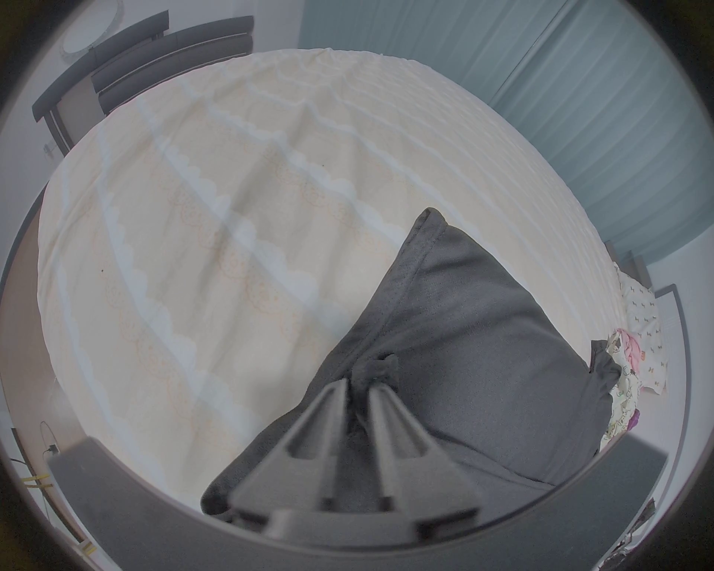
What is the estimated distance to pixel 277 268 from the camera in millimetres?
112

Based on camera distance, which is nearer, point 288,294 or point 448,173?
point 288,294

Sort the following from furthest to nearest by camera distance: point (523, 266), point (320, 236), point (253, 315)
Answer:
1. point (523, 266)
2. point (320, 236)
3. point (253, 315)

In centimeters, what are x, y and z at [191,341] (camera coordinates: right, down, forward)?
(-9.1, 3.1, 8.5)

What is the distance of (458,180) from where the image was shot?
0.645ft

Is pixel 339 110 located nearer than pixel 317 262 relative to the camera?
No

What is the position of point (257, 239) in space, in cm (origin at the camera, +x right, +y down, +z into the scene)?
(-6.3, -2.9, 11.4)

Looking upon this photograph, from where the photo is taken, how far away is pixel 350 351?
4.10 inches

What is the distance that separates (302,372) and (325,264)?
0.214ft

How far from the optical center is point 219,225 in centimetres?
10.8

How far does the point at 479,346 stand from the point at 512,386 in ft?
0.18

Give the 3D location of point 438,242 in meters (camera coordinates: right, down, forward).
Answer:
(0.063, -0.033, 0.138)

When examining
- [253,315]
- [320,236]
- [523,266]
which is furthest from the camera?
[523,266]

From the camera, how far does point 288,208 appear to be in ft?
0.41

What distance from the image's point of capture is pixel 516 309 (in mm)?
140

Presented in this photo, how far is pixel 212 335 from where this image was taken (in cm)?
9.0

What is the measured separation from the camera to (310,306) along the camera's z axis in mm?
110

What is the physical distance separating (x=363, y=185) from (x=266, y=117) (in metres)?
0.14

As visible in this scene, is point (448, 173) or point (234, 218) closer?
point (234, 218)

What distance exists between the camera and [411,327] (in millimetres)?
116

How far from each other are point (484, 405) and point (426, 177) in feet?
0.70

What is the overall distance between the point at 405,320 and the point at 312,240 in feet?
0.26

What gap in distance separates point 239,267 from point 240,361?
54 millimetres
